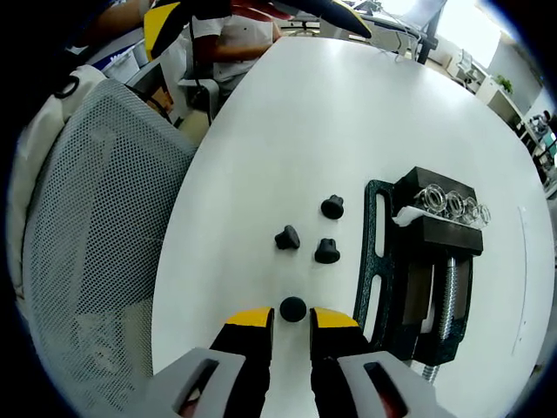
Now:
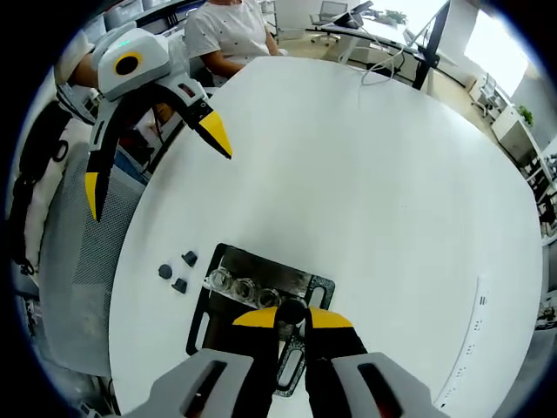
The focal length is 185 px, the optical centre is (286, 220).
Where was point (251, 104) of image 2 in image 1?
[314, 65]
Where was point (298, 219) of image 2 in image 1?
[420, 156]
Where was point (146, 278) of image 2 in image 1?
[236, 265]
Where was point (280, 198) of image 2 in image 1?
[399, 138]
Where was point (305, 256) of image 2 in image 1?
hidden
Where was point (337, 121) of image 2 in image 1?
[399, 85]
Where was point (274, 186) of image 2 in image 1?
[387, 128]
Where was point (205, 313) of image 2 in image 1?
[375, 279]
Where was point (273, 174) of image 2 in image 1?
[380, 118]
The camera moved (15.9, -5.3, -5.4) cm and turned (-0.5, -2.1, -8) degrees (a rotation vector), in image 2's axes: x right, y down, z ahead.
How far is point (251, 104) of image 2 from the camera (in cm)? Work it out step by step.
Same point in image 1: (314, 65)
Lens distortion: too large to triangulate
Depth by eye ≈ 28.7 cm
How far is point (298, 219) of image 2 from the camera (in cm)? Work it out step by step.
Same point in image 1: (420, 156)
Lens distortion: too large to triangulate
Depth by eye ≈ 21.3 cm
